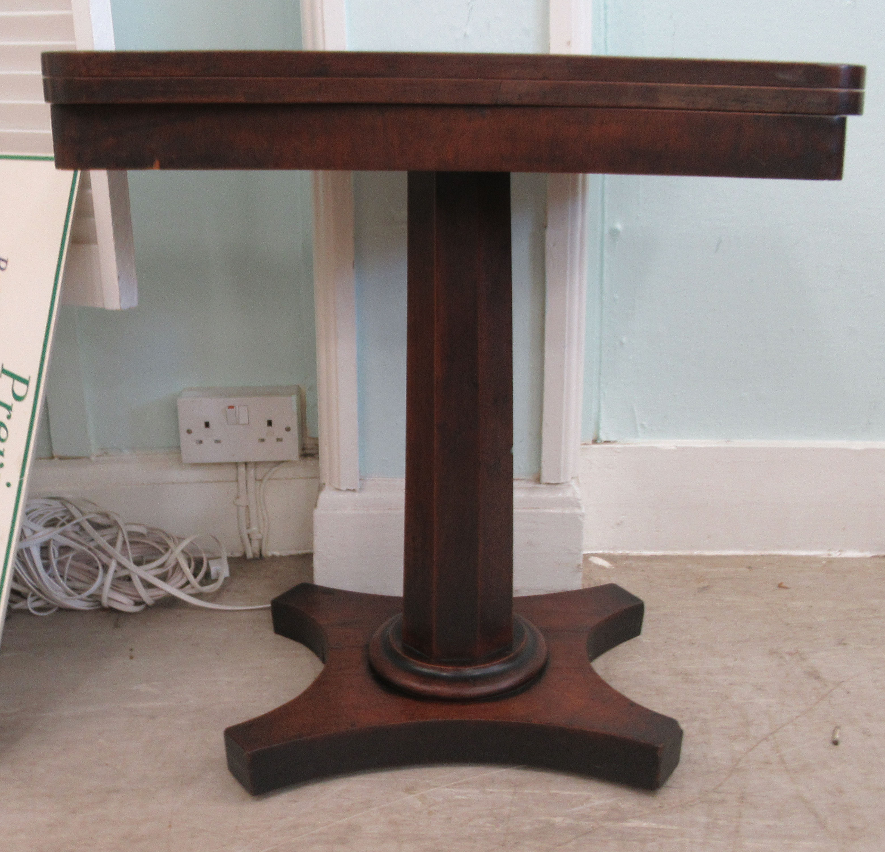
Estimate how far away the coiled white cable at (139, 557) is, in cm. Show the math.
Edges: (27, 609), (268, 604)
True size ≈ 33.0 cm
Size in pixels = √((268 - 27)² + (609 - 604)²) = 241 px
Focal length ≈ 860 px
Distance = focal length × true size / size in pixels = 860 × 33.0 / 241 = 117.8 cm
